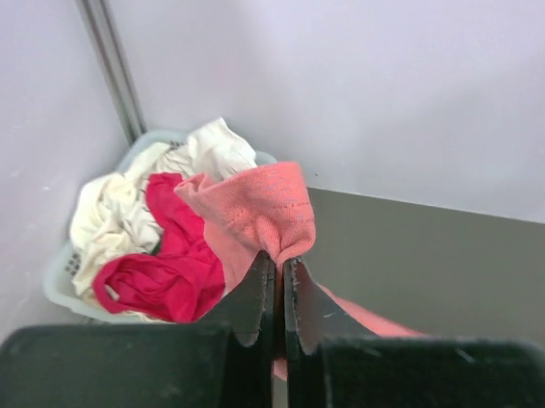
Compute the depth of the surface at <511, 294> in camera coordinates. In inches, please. 25.4 in.
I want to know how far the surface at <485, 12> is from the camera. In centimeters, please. 45.8 cm.
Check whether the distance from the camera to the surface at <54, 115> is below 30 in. Yes.
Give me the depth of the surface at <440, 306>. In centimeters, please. 62.9 cm.
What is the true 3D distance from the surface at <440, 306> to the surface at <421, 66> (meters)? 0.389 m.
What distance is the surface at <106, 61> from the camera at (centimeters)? 57.4 cm.
